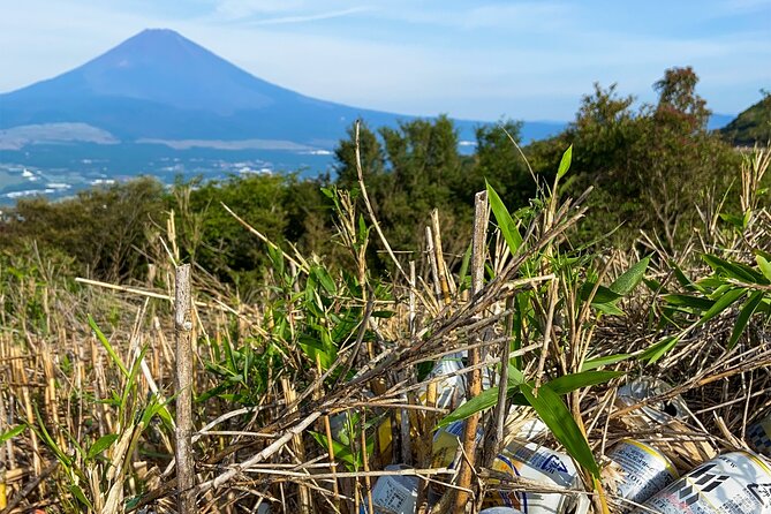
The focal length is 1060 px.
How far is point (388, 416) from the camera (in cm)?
109.4
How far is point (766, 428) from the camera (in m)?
1.142
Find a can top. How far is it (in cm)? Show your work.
Pixel: (654, 454)
Edge pixels: (625, 438), (679, 474)
Size in pixels = √((679 − 625)² + (474 − 438)²) = 65 px
Physical size ≈ 6.6 cm
Distance = focal length × physical size ÷ size in pixels = 1060 × 6.6 ÷ 65 = 107.6 cm
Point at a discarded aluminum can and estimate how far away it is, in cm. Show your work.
Pixel: (641, 470)
Edge pixels: (615, 445), (662, 489)
Size in pixels = √((662 − 615)² + (489 − 445)²) = 64 px
Physical size ≈ 6.4 cm
Distance = focal length × physical size ÷ size in pixels = 1060 × 6.4 ÷ 64 = 106.0 cm
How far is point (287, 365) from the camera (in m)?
1.106
